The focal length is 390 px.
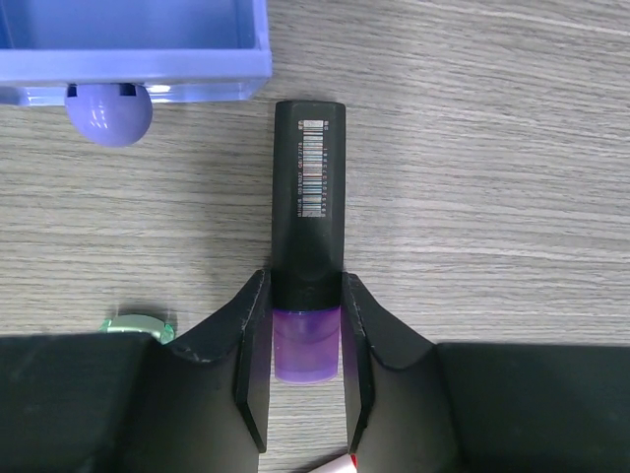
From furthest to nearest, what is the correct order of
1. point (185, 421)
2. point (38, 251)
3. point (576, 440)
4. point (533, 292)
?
point (533, 292), point (38, 251), point (185, 421), point (576, 440)

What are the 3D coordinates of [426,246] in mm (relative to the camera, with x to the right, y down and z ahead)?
(46, 4, 161)

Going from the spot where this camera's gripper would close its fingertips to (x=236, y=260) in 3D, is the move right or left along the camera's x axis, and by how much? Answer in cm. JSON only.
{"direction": "left", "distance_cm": 2.8}

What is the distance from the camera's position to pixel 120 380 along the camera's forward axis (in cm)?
3.8

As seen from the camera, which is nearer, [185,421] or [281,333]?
[185,421]

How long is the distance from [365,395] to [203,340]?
0.036m

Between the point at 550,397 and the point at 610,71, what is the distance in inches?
6.84

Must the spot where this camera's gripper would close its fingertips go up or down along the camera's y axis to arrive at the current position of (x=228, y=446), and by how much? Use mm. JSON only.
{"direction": "down", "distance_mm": 22}

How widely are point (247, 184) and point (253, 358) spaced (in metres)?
0.071

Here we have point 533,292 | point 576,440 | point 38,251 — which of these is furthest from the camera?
point 533,292

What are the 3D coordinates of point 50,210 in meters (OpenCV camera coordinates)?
(-0.094, -0.009, 0.135)

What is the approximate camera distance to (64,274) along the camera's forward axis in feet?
0.464

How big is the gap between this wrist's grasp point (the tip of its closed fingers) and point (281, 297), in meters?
0.015

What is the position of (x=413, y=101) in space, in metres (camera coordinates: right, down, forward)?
(0.036, -0.050, 0.143)

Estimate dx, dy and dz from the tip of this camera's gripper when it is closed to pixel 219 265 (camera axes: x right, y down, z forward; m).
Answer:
(-0.035, -0.007, 0.000)

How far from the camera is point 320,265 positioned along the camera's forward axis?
0.137m

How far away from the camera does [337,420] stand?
179mm

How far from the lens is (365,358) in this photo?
80mm

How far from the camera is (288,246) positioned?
0.443ft

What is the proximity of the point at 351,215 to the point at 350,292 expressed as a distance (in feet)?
0.131

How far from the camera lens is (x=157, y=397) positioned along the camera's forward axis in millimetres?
46

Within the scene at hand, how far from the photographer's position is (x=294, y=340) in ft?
0.460

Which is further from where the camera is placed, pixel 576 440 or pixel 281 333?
pixel 281 333

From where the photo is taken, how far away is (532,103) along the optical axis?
0.493 feet

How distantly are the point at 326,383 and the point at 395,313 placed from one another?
0.145 ft

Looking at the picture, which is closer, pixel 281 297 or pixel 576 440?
pixel 576 440
